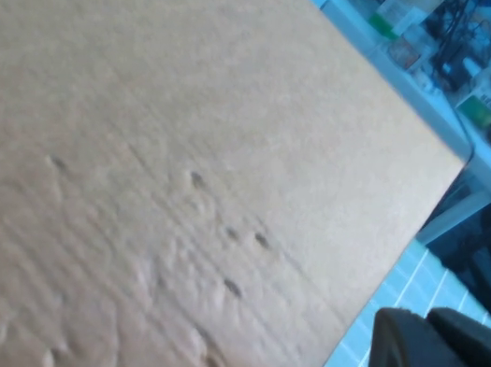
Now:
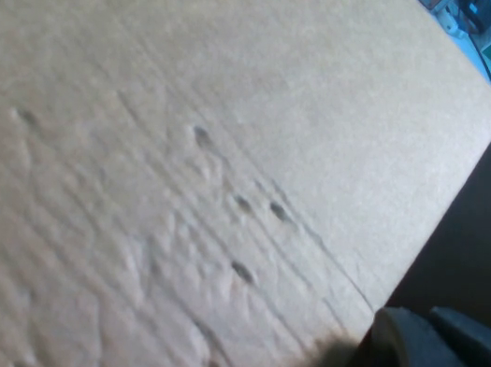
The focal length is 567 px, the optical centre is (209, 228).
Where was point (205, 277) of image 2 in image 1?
[202, 291]
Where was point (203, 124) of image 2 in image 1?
[198, 170]
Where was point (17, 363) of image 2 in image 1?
[53, 349]
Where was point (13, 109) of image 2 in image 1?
[48, 157]
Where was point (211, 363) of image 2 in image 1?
[208, 358]
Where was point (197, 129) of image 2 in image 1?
[193, 174]
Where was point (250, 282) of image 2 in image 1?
[239, 296]
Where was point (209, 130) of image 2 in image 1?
[203, 175]
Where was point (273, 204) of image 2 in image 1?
[257, 234]
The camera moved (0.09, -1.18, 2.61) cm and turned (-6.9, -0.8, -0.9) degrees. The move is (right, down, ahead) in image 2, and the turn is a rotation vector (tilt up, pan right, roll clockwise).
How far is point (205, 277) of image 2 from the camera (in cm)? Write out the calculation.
Match in image 1: (202, 291)
Lens distortion: small
With the camera's turn undone = (202, 291) rotated by (6.9, 0.8, 0.9) degrees = (209, 222)
Shift in y = 222 − 277 = -55 px
Pixels from centre = 222 − 228 = -6 px
Depth = (focal length × move down − pixels from centre × move ahead) ÷ shift = (567 × (-1.18) − (-6) × 2.61) ÷ (-55) = (-669.06 − (-15.66)) ÷ (-55) = -653.4 ÷ (-55) = 11.9 cm
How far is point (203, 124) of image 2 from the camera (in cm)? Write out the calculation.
Match in image 1: (198, 170)
Lens distortion: small
With the camera's turn undone = (198, 170) rotated by (6.9, 0.8, 0.9) degrees = (207, 100)
Shift in y = 100 − 124 = -24 px
Pixels from centre = 100 − 228 = -128 px
Depth = (focal length × move down − pixels from centre × move ahead) ÷ shift = (567 × (-1.18) − (-128) × 2.61) ÷ (-24) = (-669.06 − (-334.08)) ÷ (-24) = -334.98 ÷ (-24) = 14.0 cm
